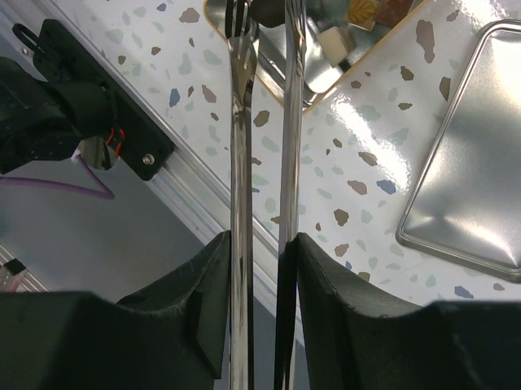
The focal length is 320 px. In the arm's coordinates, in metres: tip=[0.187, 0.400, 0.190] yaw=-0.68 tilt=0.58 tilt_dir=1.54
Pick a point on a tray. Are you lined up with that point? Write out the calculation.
Tray: pixel (461, 215)
Spot straight below the gripper: (263, 238)
Error right in the image ~ 0.116 m
Error up in the image ~ -0.051 m (measured parallel to the ground, though from here the point appears above the landing spot)
Image right, in the arm's axes = (cos(yaw), sin(yaw)) = (cos(-0.68), sin(-0.68)) = (0.778, -0.629)
Image up, in the arm's axes = (-sin(yaw), cos(yaw)) = (0.629, 0.778)
Move = error right * image right + error up * image up = 0.116 * (0.778, -0.629) + (-0.051) * (0.629, 0.778) = (0.058, -0.113) m
Target = tip + move = (0.187, 0.400) + (0.058, -0.113) = (0.245, 0.287) m
Distance to move = sqrt(0.058**2 + (-0.113)**2) = 0.127 m
Lined up (within 0.02 m)? 0.127 >= 0.02, so no
